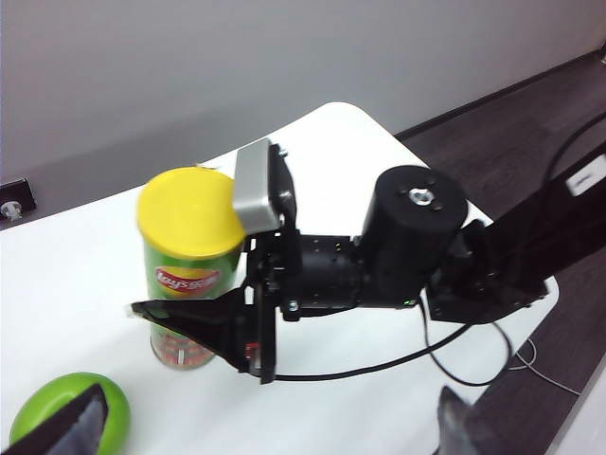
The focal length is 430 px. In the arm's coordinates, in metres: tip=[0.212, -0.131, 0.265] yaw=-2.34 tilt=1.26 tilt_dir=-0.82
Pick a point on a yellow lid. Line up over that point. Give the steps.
Yellow lid: at (187, 220)
Spot straight below the gripper: below the image
Offset right in the image ≈ -0.053 m
Offset up in the image ≈ 0.148 m
Image right, in the arm's axes = (cos(yaw), sin(yaw)) = (cos(-2.34), sin(-2.34)) = (-0.696, -0.718)
Image up, in the arm's axes = (-sin(yaw), cos(yaw)) = (0.718, -0.696)
Move = offset right * image right + offset up * image up = -0.053 * (-0.696, -0.718) + 0.148 * (0.718, -0.696) = (0.143, -0.065) m
Goal = tip + move = (0.212, -0.131) + (0.143, -0.065) = (0.355, -0.196) m
Length of the move = sqrt(0.143^2 + (-0.065)^2) = 0.157 m
Lined up before moving (within 0.02 m)? 0.157 >= 0.02, so no
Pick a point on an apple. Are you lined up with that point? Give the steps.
Apple: at (66, 388)
Spot straight below the gripper: below the image
Offset right in the image ≈ -0.136 m
Offset up in the image ≈ 0.095 m
Image right, in the arm's axes = (cos(yaw), sin(yaw)) = (cos(-2.34), sin(-2.34)) = (-0.696, -0.718)
Image up, in the arm's axes = (-sin(yaw), cos(yaw)) = (0.718, -0.696)
Move = offset right * image right + offset up * image up = -0.136 * (-0.696, -0.718) + 0.095 * (0.718, -0.696) = (0.163, 0.032) m
Goal = tip + move = (0.212, -0.131) + (0.163, 0.032) = (0.375, -0.099) m
Length of the move = sqrt(0.163^2 + 0.032^2) = 0.166 m
Lined up (within 0.02 m)? 0.166 >= 0.02, so no
